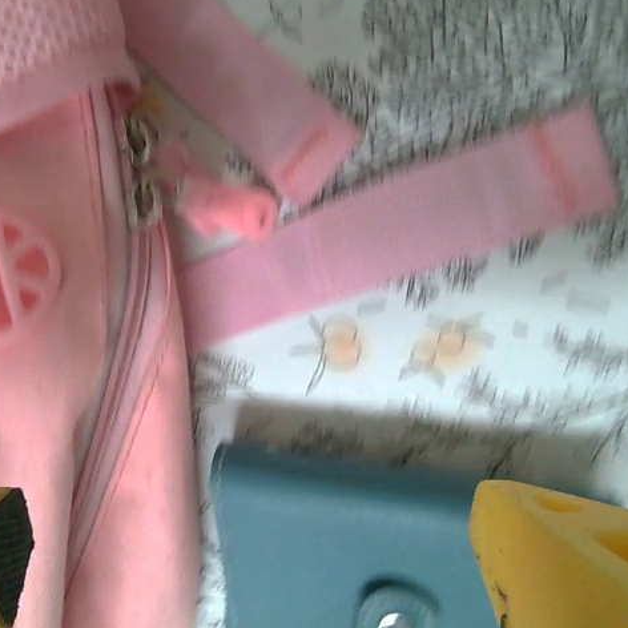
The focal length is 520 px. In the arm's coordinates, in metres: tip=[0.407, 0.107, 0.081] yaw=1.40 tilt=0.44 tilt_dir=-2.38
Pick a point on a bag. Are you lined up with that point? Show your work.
Bag: at (0, 345)
Where the gripper would land: (325, 389)
Error right in the image ≈ -0.065 m
Error up in the image ≈ 0.023 m
Image right, in the arm's axes = (cos(yaw), sin(yaw)) = (cos(1.40), sin(1.40)) = (0.170, 0.985)
Image up, in the arm's axes = (-sin(yaw), cos(yaw)) = (-0.985, 0.170)
Move = error right * image right + error up * image up = -0.065 * (0.170, 0.985) + 0.023 * (-0.985, 0.170) = (-0.034, -0.060) m
Goal = tip + move = (0.407, 0.107) + (-0.034, -0.060) = (0.373, 0.047) m
Distance to move = sqrt((-0.034)^2 + (-0.060)^2) = 0.069 m
Lined up (within 0.02 m)? 0.069 >= 0.02, so no
